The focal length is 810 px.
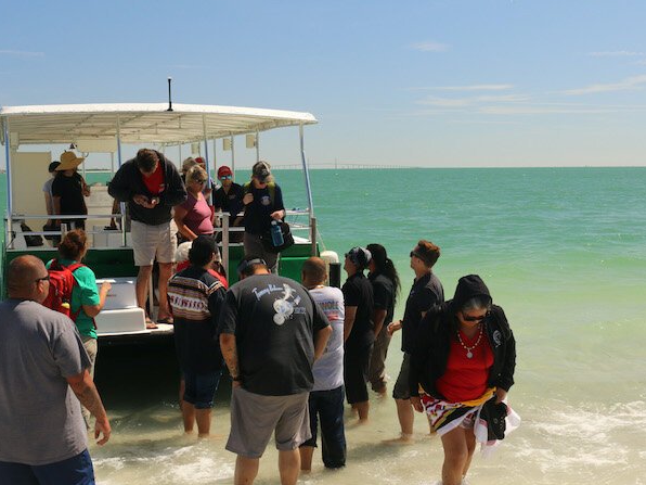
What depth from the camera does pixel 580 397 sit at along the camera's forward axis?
835cm

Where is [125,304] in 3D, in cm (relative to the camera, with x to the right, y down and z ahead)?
(-181, 57, 733)

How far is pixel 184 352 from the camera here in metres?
6.08

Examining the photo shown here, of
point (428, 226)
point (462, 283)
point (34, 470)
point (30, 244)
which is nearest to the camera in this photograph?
point (34, 470)

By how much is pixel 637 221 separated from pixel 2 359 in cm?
3946

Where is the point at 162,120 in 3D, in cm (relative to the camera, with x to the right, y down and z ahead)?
(-199, -150, 991)

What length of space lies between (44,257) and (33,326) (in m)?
4.59

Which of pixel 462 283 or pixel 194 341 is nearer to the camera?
pixel 462 283

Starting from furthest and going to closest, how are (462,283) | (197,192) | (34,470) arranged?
(197,192)
(462,283)
(34,470)

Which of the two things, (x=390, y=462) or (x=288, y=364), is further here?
(x=390, y=462)

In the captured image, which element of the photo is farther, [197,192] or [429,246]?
[197,192]

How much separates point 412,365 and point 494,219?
38.9 m

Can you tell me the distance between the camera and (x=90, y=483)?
3.82 meters

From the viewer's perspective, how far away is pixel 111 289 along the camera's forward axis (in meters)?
7.27

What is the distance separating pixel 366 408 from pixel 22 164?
7177 mm

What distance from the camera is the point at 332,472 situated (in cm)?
592

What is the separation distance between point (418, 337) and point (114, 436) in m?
3.37

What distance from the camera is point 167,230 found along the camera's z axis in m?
7.48

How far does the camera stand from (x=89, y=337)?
6.01 metres

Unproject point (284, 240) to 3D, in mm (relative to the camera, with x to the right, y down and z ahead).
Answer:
(-379, -21, 7926)

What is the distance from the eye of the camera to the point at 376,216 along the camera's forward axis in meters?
48.5

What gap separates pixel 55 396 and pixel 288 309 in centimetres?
140

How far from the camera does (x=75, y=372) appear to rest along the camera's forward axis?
3.56 metres
